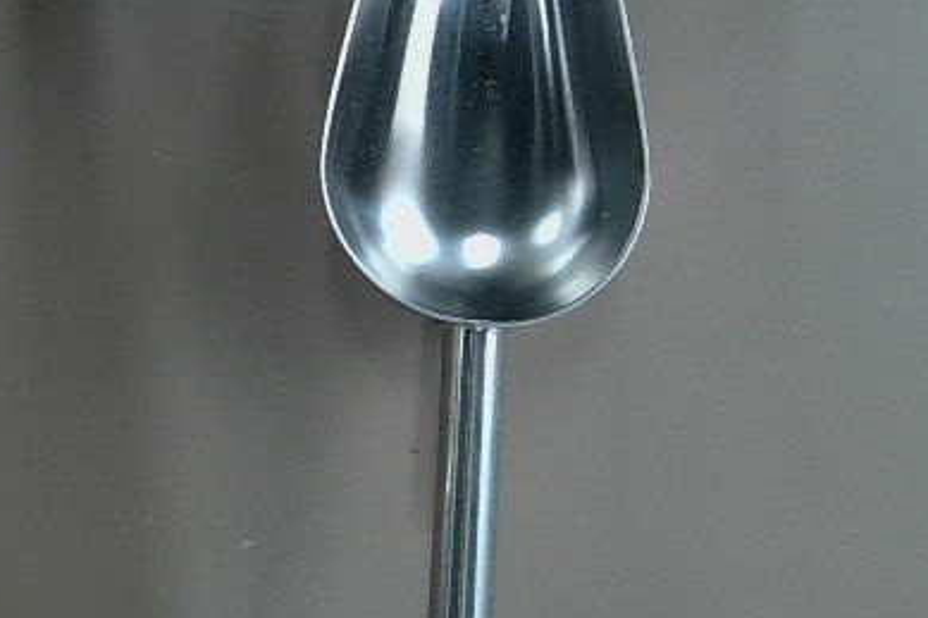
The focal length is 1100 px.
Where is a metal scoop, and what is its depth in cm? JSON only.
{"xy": [485, 103], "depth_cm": 34.4}
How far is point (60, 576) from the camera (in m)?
0.37
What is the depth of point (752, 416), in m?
0.37
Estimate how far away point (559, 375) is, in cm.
36.7
